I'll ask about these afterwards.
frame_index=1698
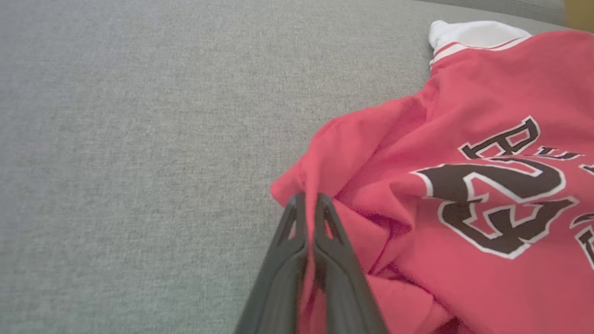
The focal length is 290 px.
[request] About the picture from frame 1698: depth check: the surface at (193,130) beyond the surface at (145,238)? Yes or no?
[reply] Yes
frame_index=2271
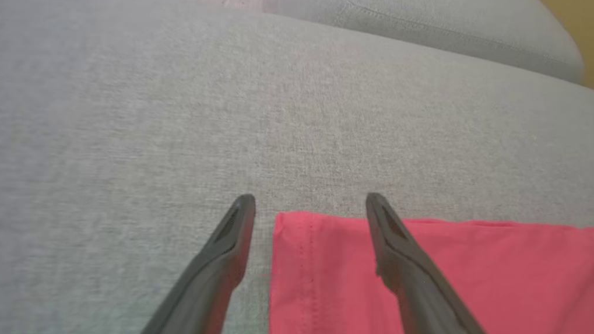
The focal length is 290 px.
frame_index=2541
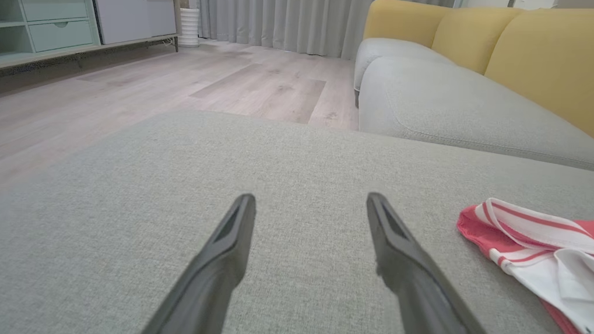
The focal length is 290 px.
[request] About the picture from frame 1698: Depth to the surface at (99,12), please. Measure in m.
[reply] 0.231 meters
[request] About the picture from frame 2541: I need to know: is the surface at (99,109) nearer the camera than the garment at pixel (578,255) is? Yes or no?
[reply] No
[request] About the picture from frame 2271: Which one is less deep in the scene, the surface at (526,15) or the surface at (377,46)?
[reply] The surface at (377,46)
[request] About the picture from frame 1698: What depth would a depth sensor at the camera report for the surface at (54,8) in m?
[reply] 0.228 meters
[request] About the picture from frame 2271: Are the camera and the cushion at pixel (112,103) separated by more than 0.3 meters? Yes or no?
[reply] No
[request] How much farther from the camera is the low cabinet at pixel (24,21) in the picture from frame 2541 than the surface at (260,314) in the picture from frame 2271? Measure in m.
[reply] 1.327 meters
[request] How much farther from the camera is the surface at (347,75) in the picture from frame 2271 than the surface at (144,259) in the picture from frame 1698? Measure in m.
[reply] 0.082 meters
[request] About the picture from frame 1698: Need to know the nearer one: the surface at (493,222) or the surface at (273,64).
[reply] The surface at (493,222)
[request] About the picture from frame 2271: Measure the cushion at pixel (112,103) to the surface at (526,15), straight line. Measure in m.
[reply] 0.674 meters
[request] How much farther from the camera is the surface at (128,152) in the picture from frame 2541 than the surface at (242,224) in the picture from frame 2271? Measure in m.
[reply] 0.253 meters
